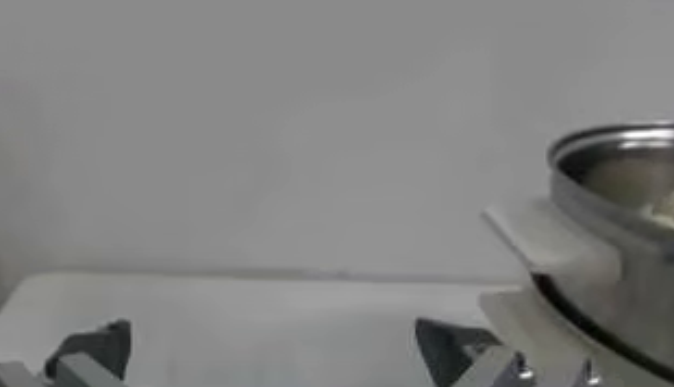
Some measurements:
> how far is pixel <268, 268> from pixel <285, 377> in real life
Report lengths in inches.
Roughly 7.6 inches.
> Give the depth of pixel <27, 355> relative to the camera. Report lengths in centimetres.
Roughly 58.7 centimetres.
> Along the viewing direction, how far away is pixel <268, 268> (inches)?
Roughly 30.5 inches.
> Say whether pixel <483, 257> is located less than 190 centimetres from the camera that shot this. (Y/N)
Y.
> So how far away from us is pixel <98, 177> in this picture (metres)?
Roughly 0.726 metres.
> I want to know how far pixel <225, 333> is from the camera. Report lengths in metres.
Roughly 0.652 metres.
